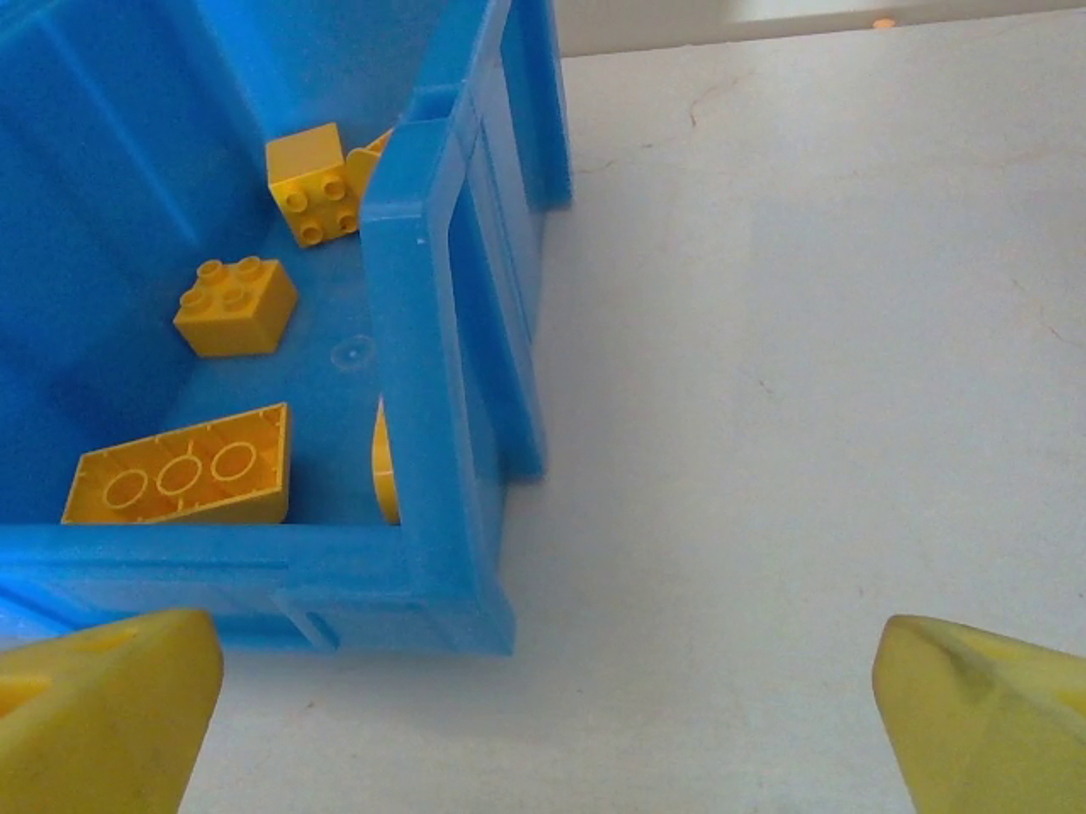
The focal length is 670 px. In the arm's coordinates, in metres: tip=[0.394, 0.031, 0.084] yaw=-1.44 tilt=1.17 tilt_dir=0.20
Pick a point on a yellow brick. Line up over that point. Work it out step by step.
Yellow brick: at (221, 470)
Going straight down, the gripper lands at: (594, 763)
Error right in the image ~ -0.102 m
Error up in the image ~ 0.073 m
Image right, in the arm's axes = (cos(yaw), sin(yaw)) = (cos(-1.44), sin(-1.44)) = (0.130, -0.991)
Image up, in the arm's axes = (-sin(yaw), cos(yaw)) = (0.991, 0.130)
Move = error right * image right + error up * image up = -0.102 * (0.130, -0.991) + 0.073 * (0.991, 0.130) = (0.059, 0.111) m
Goal = tip + move = (0.394, 0.031) + (0.059, 0.111) = (0.453, 0.142) m
Length of the move = sqrt(0.059**2 + 0.111**2) = 0.126 m
Lined up before moving (within 0.02 m)? 0.126 >= 0.02, so no
